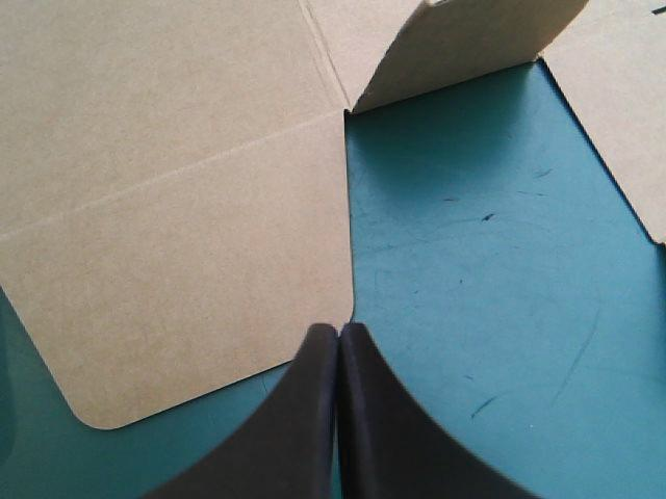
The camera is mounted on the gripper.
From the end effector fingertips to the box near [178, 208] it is 14 cm.
